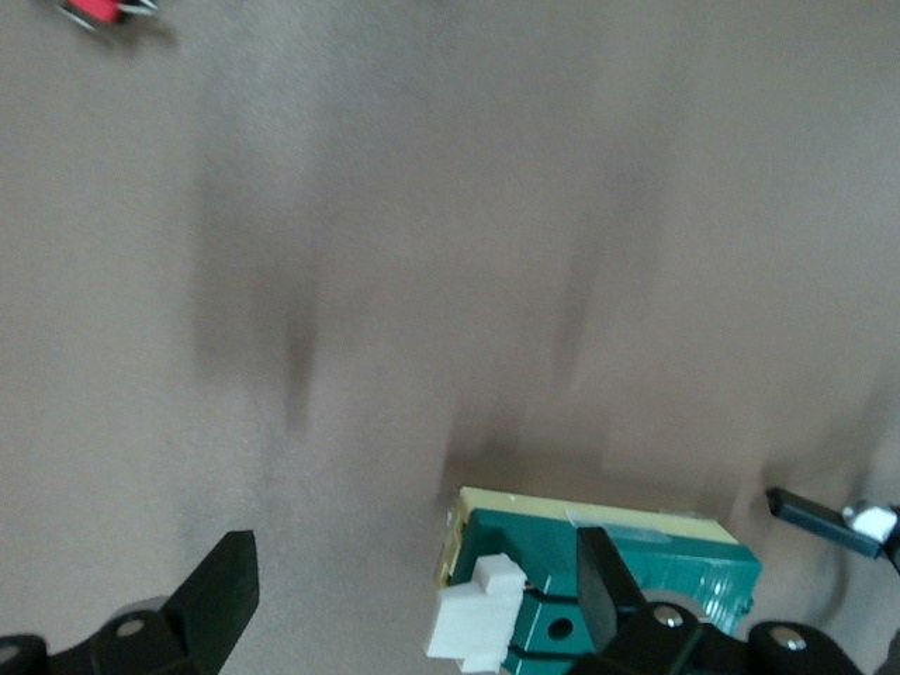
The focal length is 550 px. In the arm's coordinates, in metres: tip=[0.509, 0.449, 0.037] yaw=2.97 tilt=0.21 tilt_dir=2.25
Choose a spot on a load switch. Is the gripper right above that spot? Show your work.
Load switch: at (532, 543)
Going straight down, the gripper lands at: (405, 475)
Gap right in the picture ≈ 0.039 m
Gap up in the picture ≈ -0.015 m
Picture right, in the arm's axes = (cos(yaw), sin(yaw)) = (cos(2.97), sin(2.97)) = (-0.985, 0.171)
Picture up, in the arm's axes = (-sin(yaw), cos(yaw)) = (-0.171, -0.985)
Move = gap right · picture right + gap up · picture up = 0.039 · (-0.985, 0.171) + (-0.015) · (-0.171, -0.985) = (-0.036, 0.021) m
New position = tip + move = (0.509, 0.449) + (-0.036, 0.021) = (0.473, 0.470) m
Distance to move = √((-0.036)² + 0.021²) = 0.042 m
Lined up (within 0.02 m)? 0.042 ≥ 0.02, so no
